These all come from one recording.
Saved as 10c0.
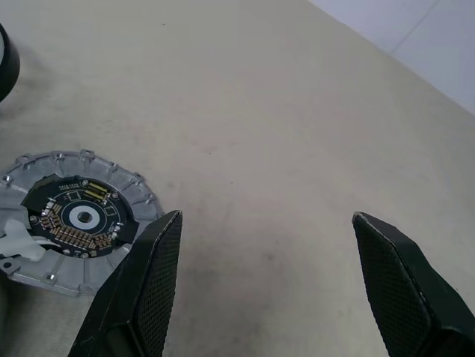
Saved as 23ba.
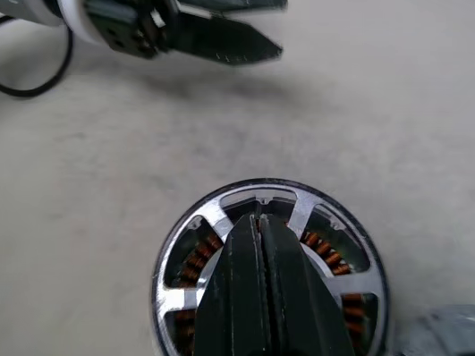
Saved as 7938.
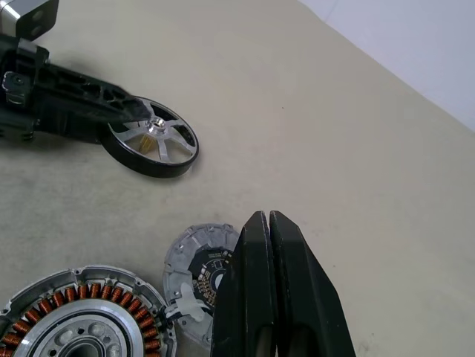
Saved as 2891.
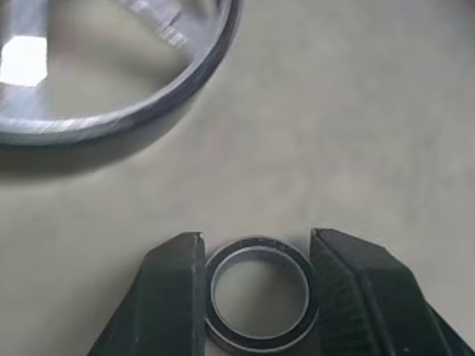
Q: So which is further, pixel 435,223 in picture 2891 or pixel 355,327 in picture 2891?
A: pixel 435,223 in picture 2891
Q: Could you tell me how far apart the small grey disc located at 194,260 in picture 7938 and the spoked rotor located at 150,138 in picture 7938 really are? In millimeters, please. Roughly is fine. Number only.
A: 105
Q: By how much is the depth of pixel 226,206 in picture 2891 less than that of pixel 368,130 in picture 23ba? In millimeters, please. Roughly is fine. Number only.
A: 92
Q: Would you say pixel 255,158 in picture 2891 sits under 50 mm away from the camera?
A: No.
